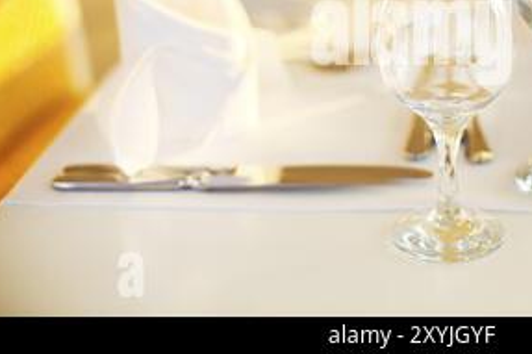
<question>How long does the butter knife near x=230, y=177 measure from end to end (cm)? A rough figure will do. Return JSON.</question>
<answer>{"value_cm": 21}</answer>
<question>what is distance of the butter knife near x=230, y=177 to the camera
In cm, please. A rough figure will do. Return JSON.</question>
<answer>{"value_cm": 106}</answer>
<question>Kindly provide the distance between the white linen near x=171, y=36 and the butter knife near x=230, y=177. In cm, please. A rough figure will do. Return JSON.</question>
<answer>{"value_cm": 10}</answer>
